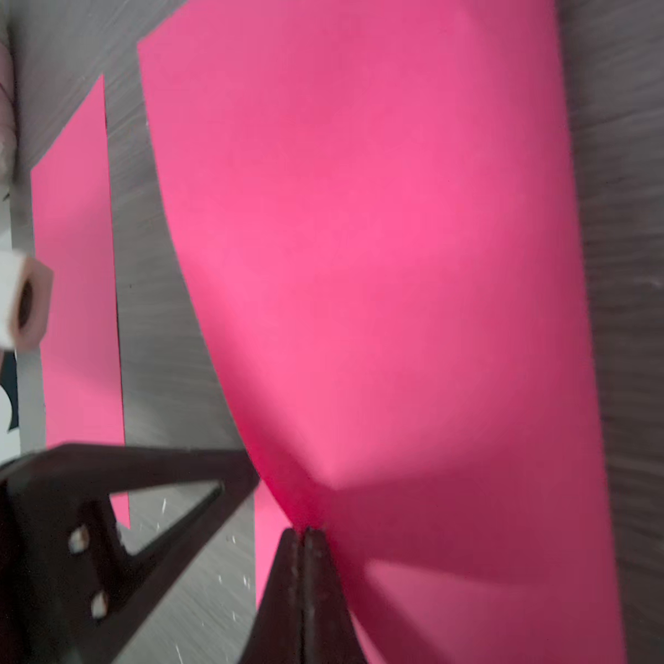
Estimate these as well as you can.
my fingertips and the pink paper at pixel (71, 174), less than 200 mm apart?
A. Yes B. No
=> B
